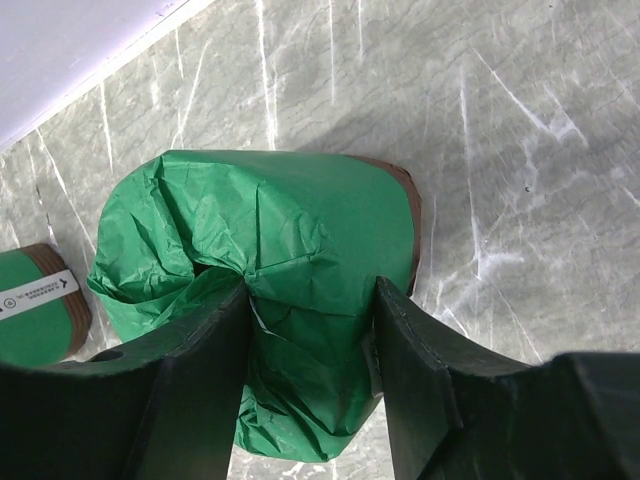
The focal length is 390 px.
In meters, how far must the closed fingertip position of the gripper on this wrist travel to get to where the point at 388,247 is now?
0.03

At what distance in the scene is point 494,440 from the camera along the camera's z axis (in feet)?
0.15

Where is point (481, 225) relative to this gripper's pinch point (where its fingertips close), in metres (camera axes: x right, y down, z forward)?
(0.084, -0.025, 0.052)

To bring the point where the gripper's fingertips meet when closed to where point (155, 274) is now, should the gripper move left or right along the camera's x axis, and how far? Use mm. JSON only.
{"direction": "left", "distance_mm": 55}

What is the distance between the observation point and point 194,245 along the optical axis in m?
0.13

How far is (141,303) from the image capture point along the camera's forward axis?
13.9 cm

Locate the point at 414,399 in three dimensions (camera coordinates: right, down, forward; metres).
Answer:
(0.017, 0.031, 0.076)

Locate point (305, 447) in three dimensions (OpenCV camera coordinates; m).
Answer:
(-0.007, 0.069, 0.128)

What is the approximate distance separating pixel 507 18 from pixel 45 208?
38.3 cm

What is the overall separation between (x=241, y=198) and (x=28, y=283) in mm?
290

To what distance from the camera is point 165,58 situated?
10.30 inches

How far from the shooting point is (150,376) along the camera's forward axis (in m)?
0.06

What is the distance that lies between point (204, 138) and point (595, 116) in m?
0.22

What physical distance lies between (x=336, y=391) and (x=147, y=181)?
0.310 ft

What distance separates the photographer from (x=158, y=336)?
0.09 metres

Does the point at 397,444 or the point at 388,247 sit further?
the point at 388,247

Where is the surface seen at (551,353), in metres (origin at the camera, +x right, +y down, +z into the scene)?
(0.114, 0.059, 0.199)

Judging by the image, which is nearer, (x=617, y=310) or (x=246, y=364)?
(x=246, y=364)

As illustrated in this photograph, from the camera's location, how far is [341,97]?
0.22m

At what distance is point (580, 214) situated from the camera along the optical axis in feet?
0.60

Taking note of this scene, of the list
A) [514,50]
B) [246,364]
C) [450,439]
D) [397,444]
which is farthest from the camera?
[514,50]

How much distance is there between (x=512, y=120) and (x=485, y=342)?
0.12m

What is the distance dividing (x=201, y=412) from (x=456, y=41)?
0.19m

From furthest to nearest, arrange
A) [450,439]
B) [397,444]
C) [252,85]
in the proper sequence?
1. [252,85]
2. [397,444]
3. [450,439]

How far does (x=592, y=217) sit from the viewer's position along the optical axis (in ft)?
0.59

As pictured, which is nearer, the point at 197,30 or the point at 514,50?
the point at 514,50

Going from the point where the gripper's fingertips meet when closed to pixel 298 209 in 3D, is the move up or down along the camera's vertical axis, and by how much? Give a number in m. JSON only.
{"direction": "up", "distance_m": 0.027}
